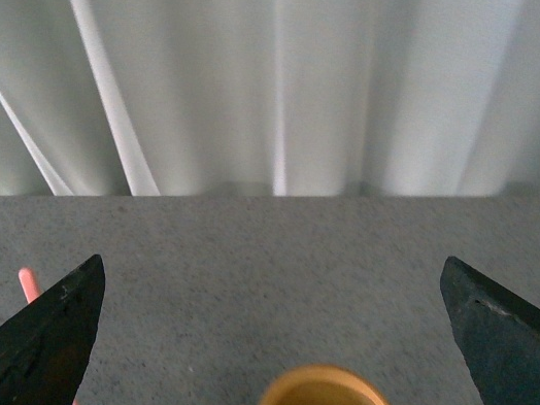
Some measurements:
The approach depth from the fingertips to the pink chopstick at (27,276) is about 10.5 cm.
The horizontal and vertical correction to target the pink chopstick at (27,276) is 13.1 cm to the left and 10.7 cm down.
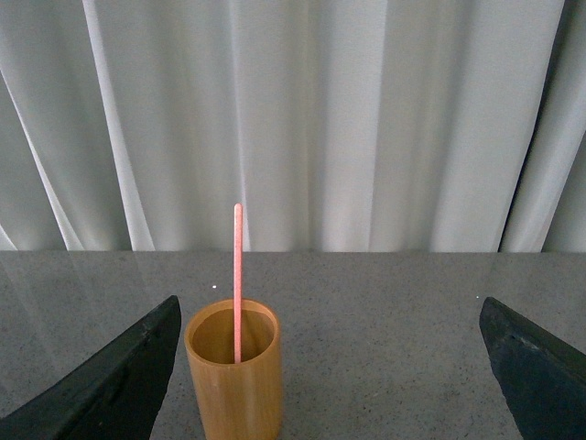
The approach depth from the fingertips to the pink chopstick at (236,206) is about 22.4 cm.
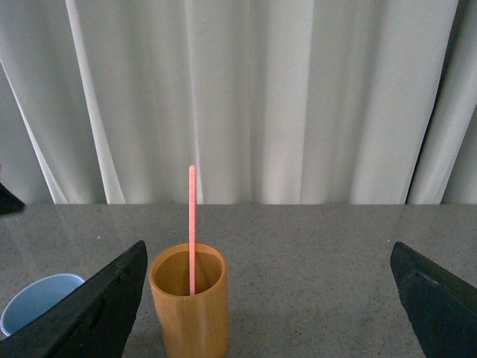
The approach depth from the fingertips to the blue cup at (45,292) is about 14.7 cm.
